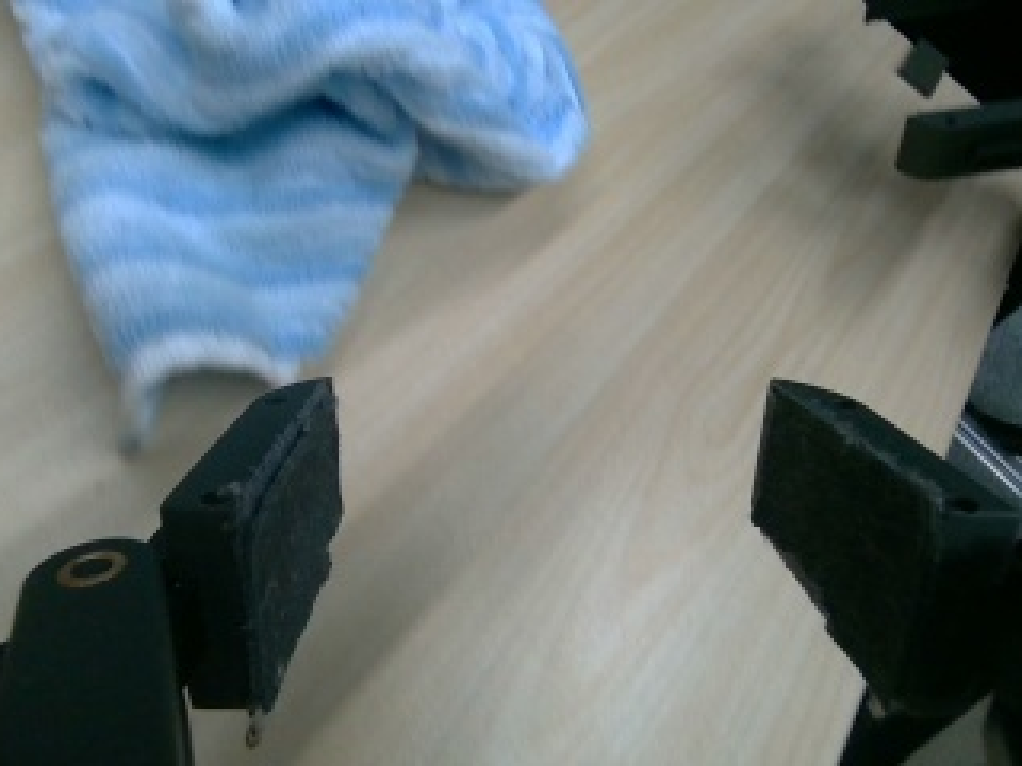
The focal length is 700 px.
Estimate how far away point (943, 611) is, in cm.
6.8
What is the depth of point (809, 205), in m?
0.273
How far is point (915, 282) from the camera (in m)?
0.277
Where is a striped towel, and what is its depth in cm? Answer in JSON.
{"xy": [273, 177], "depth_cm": 17.2}
